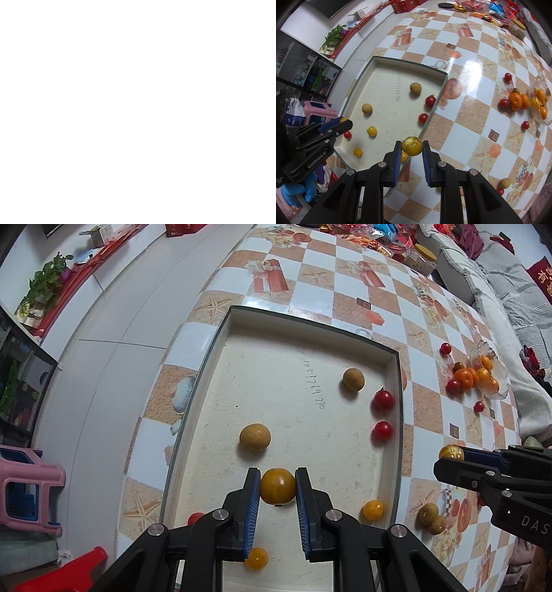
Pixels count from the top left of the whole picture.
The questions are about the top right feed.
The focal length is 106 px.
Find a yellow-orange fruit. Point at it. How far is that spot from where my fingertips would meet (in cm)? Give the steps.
Where the fingertips would meet: pixel (412, 146), depth: about 12.9 cm
Yellow-orange fruit: pixel (412, 146), depth: about 10.3 cm
Ahead = object depth - fingertip depth = 10.3 - 12.9 = -2.6 cm
Right of the fingertips: about 0.0 cm
Down from the fingertips: about -0.9 cm
Total distance = sqrt(ahead^2 + right^2 + down^2) = sqrt((-2.6)^2 + 0.0^2 + (-0.9)^2) = 2.8 cm
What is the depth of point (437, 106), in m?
0.212
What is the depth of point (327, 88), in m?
1.096
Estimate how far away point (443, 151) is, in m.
0.194
